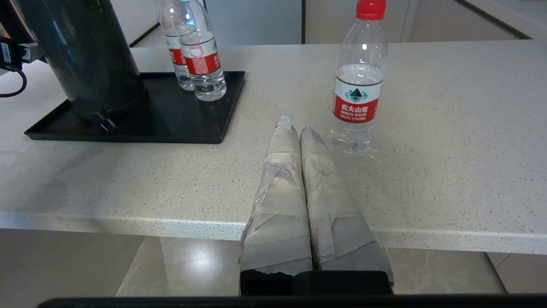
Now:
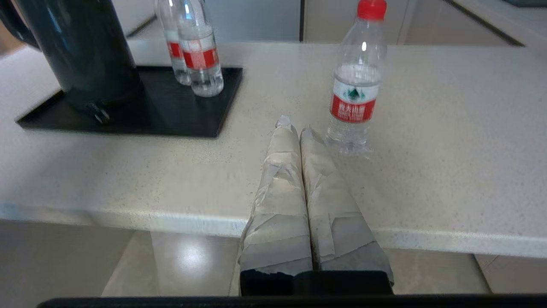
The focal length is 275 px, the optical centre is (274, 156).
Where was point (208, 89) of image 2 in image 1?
[211, 93]
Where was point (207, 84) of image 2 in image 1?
[210, 88]
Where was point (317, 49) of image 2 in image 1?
[318, 50]
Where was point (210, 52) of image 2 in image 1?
[211, 57]
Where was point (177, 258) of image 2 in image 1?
[186, 262]
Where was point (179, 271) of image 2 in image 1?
[188, 276]
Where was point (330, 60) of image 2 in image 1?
[332, 61]
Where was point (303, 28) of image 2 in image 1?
[305, 30]
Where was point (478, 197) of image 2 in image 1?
[486, 194]
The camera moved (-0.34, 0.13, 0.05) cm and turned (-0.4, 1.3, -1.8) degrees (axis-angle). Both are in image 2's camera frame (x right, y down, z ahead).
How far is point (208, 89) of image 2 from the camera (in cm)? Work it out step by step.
Same point in image 1: (211, 93)
Lens distortion: small
Corrected for the turn = (211, 93) rotated by (0.4, -1.3, 1.8) degrees = (206, 89)
Parallax in x = 206 - 208 = -2 px, too small to triangulate
Depth ~ 53.4 cm
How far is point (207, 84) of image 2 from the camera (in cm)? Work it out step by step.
Same point in image 1: (210, 88)
Lens distortion: small
Corrected for the turn = (210, 88) rotated by (0.4, -1.3, 1.8) degrees = (205, 83)
Parallax in x = 205 - 207 = -2 px, too small to triangulate
Depth ~ 52.7 cm
